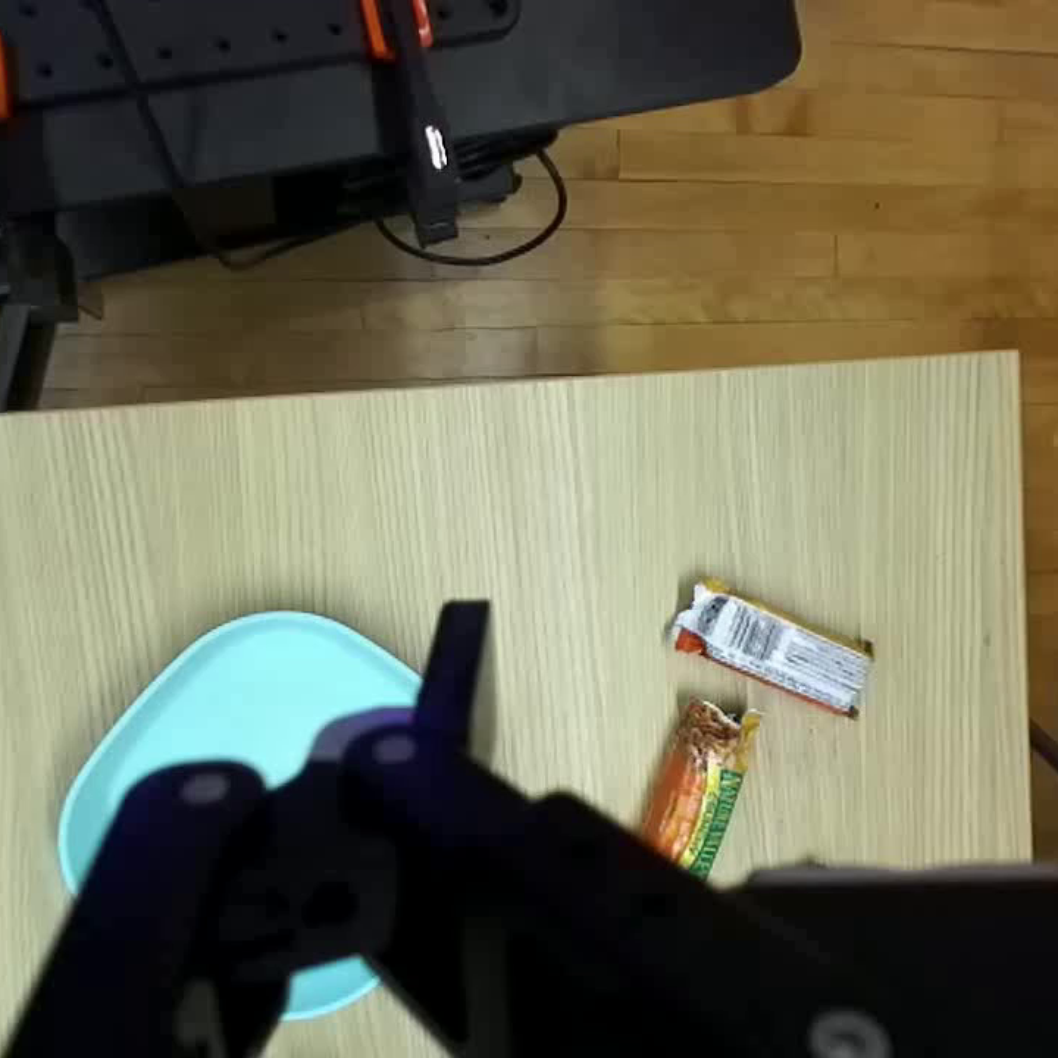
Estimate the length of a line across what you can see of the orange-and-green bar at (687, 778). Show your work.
True size ≈ 4.6 cm
Edges: (658, 768), (736, 797)
Size in pixels = √((736 − 658)² + (797 − 768)²) = 83 px
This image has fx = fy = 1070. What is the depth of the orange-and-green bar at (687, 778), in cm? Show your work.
Depth = focal length × true size / size in pixels = 1070 × 4.6 / 83 = 59.3 cm
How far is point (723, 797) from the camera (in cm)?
59.3
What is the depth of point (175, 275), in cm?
118.1
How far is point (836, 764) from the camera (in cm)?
63.9
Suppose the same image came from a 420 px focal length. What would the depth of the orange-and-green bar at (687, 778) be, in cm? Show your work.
Depth = focal length × true size / size in pixels = 420 × 4.6 / 83 = 23.3 cm
